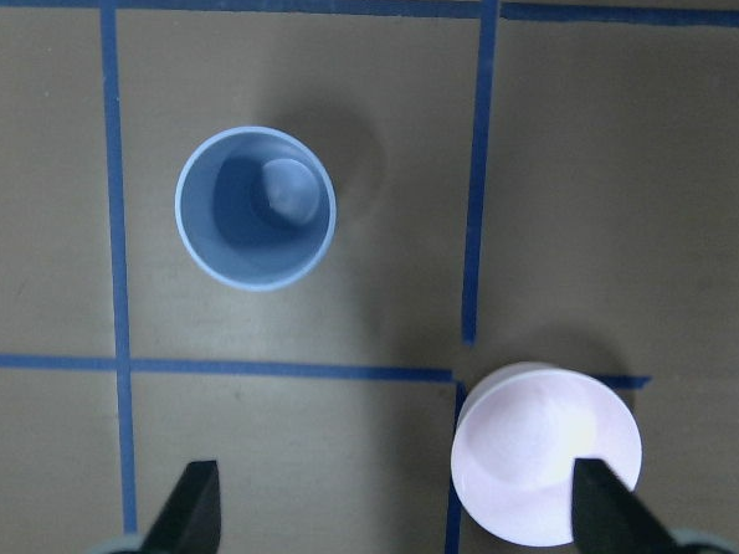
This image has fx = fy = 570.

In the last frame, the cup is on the right.
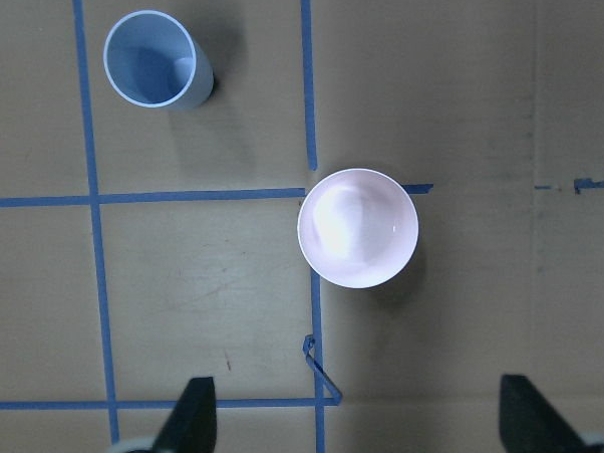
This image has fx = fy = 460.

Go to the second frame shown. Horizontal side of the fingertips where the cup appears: left
